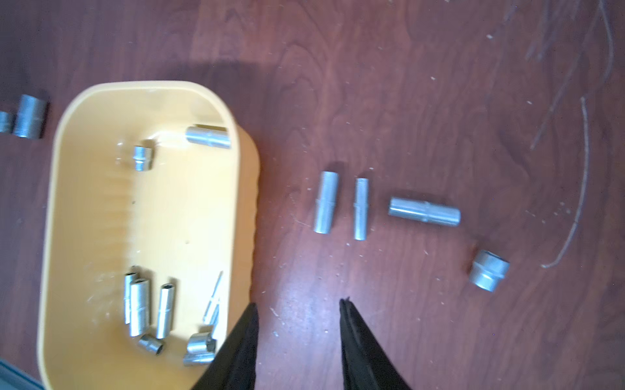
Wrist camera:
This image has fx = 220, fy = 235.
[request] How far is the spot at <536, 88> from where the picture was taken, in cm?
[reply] 15.9
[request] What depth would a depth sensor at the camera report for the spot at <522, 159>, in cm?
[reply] 16.0
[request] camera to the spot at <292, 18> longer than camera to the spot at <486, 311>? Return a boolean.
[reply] true
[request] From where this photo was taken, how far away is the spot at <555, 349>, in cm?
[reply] 15.5
